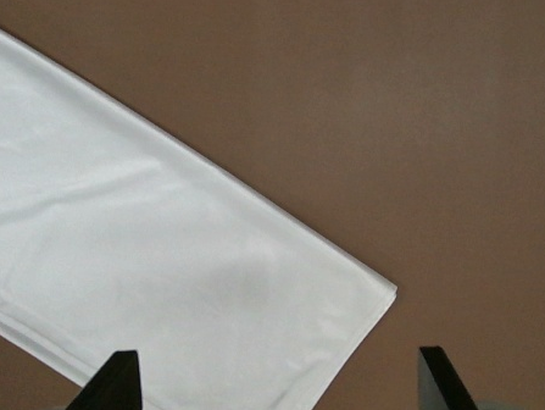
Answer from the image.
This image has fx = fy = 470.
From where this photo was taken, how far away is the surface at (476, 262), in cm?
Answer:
Close to 51.7 cm.
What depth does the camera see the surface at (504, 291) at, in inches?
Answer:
Roughly 20.3 in.
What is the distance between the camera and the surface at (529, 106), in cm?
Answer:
Depth: 48.7 cm.
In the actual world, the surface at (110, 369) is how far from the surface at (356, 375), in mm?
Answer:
About 468 mm apart.
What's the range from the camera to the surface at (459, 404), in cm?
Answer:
11.4 cm or so.
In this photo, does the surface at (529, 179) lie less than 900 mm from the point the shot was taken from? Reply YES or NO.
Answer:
YES
